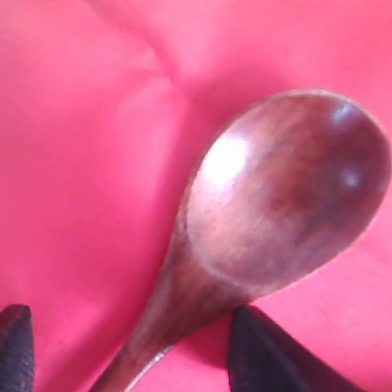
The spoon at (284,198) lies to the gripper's right.
